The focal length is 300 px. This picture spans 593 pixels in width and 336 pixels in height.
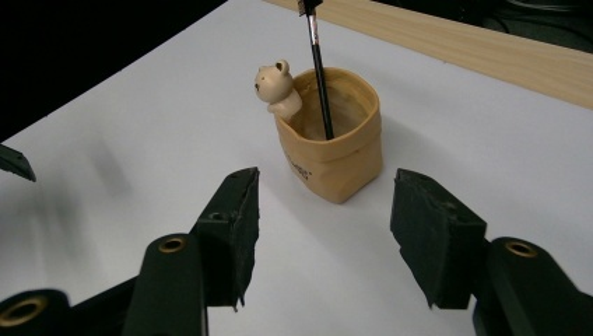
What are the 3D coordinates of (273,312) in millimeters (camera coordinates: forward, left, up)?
(207, 15, -99)

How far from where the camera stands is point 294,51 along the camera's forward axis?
382mm

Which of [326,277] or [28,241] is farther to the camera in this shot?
[28,241]

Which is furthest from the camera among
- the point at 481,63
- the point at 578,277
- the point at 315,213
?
the point at 481,63

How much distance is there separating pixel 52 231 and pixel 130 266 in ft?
0.402

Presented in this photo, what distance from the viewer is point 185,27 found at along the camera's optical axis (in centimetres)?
57.9

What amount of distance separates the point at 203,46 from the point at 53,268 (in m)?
0.337

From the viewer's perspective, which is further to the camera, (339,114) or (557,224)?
(339,114)

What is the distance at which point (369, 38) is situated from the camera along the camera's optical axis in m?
0.368

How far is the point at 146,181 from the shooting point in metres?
0.318

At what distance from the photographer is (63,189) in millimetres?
347

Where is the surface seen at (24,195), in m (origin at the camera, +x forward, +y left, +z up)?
(0.362, 0.326, -0.032)

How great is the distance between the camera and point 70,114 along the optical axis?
1.453 ft

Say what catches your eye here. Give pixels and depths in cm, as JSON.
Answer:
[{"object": "cup", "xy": [337, 140], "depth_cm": 18.4}]

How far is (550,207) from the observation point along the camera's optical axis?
0.197m

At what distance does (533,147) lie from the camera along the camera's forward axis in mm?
226

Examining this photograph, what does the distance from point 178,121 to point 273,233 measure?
203mm

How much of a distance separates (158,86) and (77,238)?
22.4 centimetres
